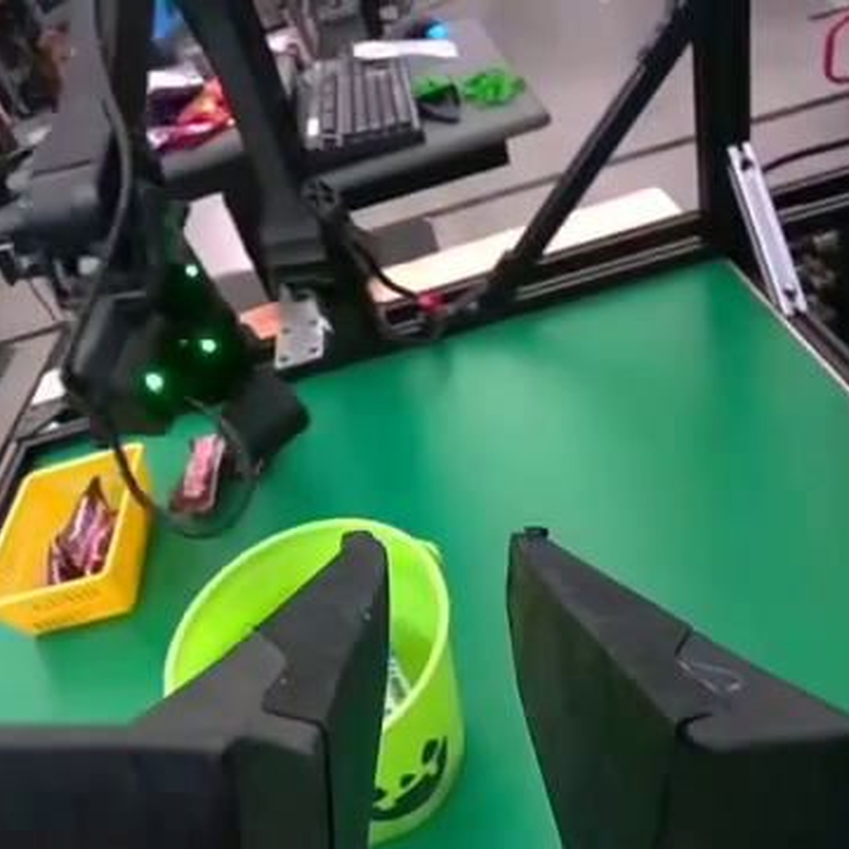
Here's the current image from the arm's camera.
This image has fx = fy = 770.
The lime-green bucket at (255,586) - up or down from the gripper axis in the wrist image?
Down

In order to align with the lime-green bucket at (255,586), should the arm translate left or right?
Left

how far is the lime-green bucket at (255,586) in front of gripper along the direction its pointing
About 0.284 metres

